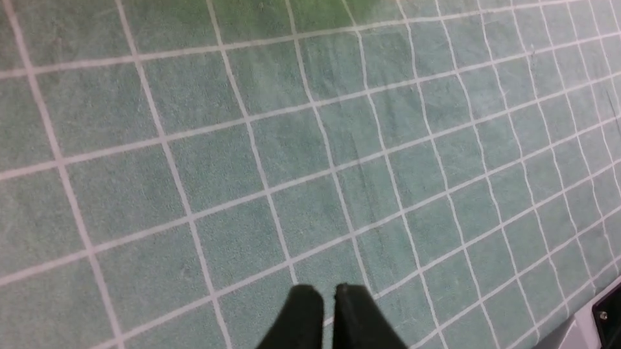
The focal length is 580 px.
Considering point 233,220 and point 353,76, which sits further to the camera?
point 353,76

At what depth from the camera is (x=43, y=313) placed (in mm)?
236

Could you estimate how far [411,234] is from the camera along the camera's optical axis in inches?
14.77

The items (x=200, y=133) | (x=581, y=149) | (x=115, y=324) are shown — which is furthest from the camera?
(x=581, y=149)

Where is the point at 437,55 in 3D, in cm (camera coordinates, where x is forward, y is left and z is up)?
(41.7, -9.1, 8.5)

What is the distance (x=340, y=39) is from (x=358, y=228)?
0.12 m

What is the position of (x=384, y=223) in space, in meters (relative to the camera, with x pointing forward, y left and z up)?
(0.361, -0.046, -0.031)

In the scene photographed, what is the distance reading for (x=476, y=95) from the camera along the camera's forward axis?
17.29 inches

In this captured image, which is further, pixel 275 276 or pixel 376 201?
pixel 376 201

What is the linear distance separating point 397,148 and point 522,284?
0.16 m

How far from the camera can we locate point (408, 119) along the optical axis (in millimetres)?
389

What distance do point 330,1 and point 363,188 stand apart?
11.5 cm

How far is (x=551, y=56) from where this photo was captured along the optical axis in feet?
1.70

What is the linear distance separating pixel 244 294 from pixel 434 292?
0.14 m

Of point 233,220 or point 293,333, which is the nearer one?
point 293,333

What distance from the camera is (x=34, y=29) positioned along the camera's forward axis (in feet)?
0.82

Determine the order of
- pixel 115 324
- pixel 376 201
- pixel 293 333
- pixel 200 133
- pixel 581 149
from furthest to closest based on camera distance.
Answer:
1. pixel 581 149
2. pixel 376 201
3. pixel 200 133
4. pixel 115 324
5. pixel 293 333

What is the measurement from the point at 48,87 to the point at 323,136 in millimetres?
149

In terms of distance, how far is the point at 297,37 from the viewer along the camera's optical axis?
337mm

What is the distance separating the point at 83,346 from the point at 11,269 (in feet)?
0.14

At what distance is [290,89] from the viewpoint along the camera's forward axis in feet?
1.08

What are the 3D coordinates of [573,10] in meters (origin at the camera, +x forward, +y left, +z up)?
(0.557, -0.249, 0.156)

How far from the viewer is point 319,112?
341mm
